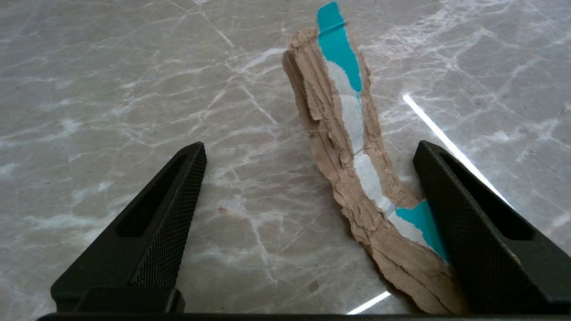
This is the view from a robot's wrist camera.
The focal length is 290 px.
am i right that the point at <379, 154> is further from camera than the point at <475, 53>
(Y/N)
N

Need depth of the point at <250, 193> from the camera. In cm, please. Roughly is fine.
14 centimeters

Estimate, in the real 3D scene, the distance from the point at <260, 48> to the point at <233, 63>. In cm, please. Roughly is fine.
2 centimeters

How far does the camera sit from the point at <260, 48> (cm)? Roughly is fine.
19 centimeters

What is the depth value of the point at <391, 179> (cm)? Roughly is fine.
13 centimeters

